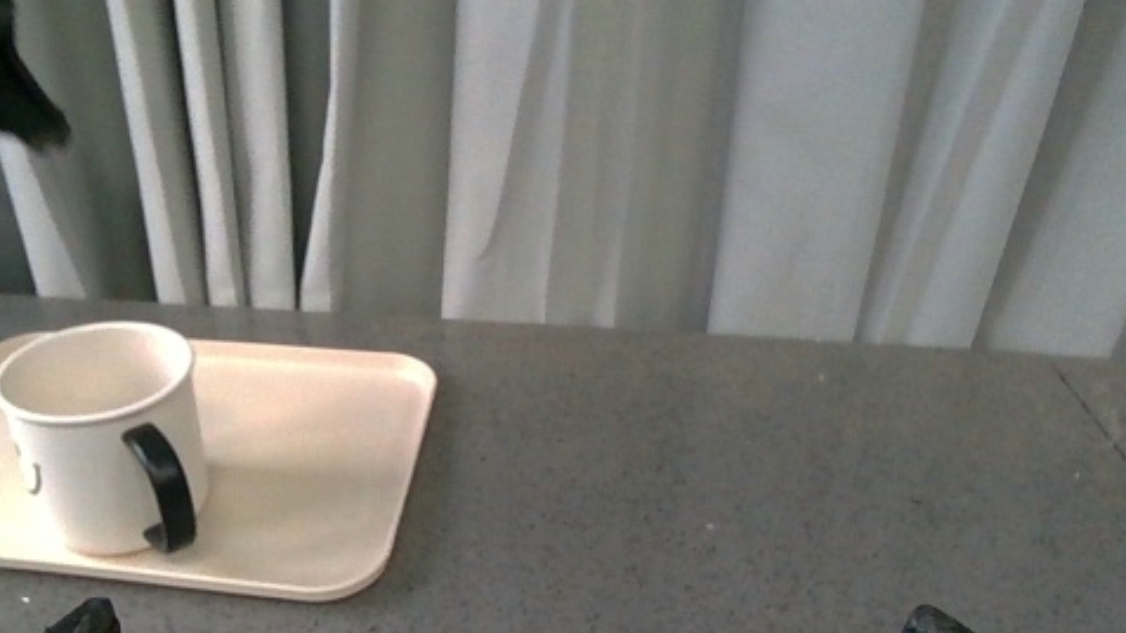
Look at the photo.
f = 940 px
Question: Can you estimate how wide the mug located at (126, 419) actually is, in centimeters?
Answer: Approximately 8.4 centimeters.

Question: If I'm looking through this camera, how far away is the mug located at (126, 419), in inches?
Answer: I'd say 16.7 inches.

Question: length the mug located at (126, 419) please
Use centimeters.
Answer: My estimate is 12.2 centimeters.

